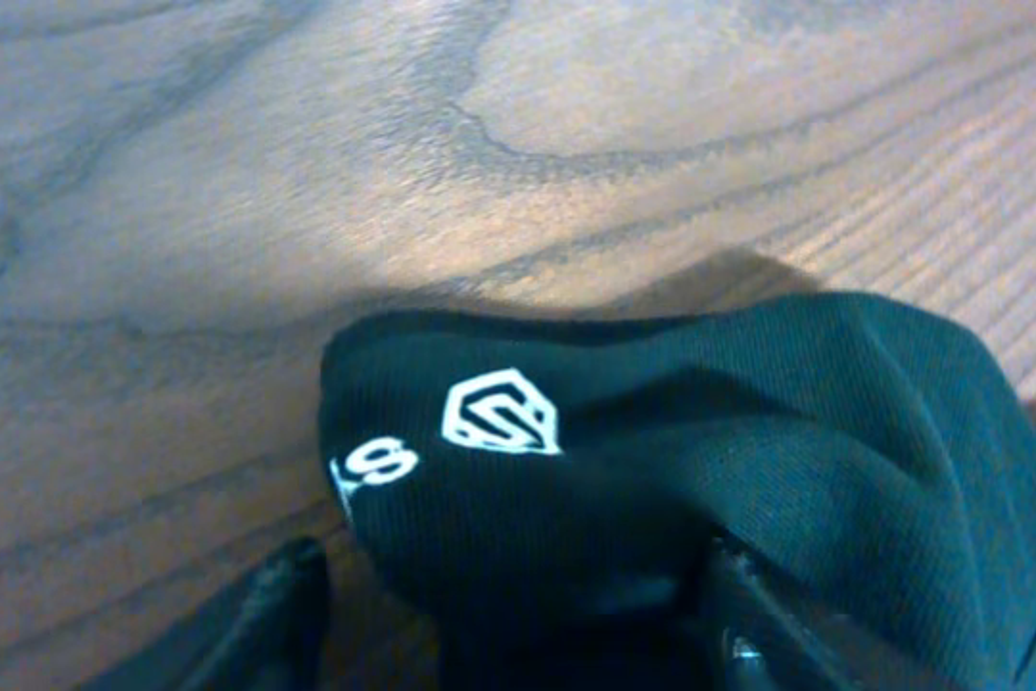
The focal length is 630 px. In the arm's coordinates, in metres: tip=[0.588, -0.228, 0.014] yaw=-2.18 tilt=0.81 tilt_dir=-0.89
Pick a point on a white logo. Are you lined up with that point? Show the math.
White logo: at (499, 415)
Spot straight below the gripper: (508, 567)
Error right in the image ≈ -0.003 m
Error up in the image ≈ 0.022 m
Image right, in the arm's axes = (cos(yaw), sin(yaw)) = (cos(-2.18), sin(-2.18)) = (-0.572, -0.820)
Image up, in the arm's axes = (-sin(yaw), cos(yaw)) = (0.820, -0.572)
Move = error right × image right + error up × image up = -0.003 × (-0.572, -0.820) + 0.022 × (0.820, -0.572) = (0.020, -0.010) m
Target = tip + move = (0.588, -0.228) + (0.020, -0.010) = (0.608, -0.238) m
Length of the move = √(0.020² + (-0.010)²) = 0.022 m
Lined up (within 0.02 m)? 0.022 ≥ 0.02, so no
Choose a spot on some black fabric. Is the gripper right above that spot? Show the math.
Black fabric: at (806, 423)
Spot straight below the gripper: (508, 567)
Error right in the image ≈ 0.043 m
Error up in the image ≈ 0.022 m
Image right, in the arm's axes = (cos(yaw), sin(yaw)) = (cos(-2.18), sin(-2.18)) = (-0.572, -0.820)
Image up, in the arm's axes = (-sin(yaw), cos(yaw)) = (0.820, -0.572)
Move = error right × image right + error up × image up = 0.043 × (-0.572, -0.820) + 0.022 × (0.820, -0.572) = (-0.007, -0.048) m
Target = tip + move = (0.588, -0.228) + (-0.007, -0.048) = (0.581, -0.276) m
Length of the move = √((-0.007)² + (-0.048)²) = 0.049 m
Lined up (within 0.02 m)? 0.049 ≥ 0.02, so no
